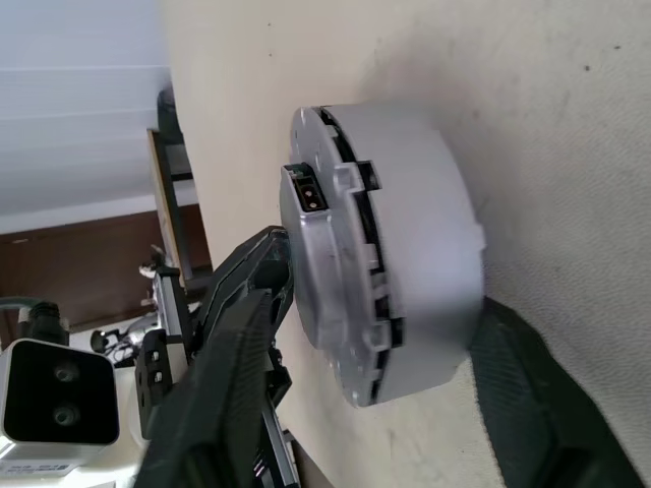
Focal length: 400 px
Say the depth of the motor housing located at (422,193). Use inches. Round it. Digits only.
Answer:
4
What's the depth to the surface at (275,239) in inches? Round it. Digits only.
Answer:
5
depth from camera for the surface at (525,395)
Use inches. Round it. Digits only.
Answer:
3
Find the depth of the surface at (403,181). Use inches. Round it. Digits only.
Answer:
4
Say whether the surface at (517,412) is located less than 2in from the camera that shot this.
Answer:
no
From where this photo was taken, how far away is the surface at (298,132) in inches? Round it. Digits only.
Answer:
5
